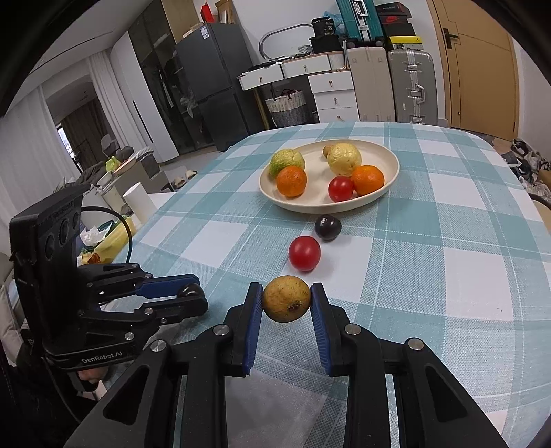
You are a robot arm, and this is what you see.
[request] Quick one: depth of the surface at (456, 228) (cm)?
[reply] That's 17 cm.
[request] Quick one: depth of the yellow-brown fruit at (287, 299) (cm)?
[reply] That's 11 cm.
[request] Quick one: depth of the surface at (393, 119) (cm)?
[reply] That's 128 cm.
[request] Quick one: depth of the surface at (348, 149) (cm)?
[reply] That's 24 cm.
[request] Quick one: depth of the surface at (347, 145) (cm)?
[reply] That's 25 cm.
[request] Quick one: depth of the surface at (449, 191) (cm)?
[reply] That's 21 cm.
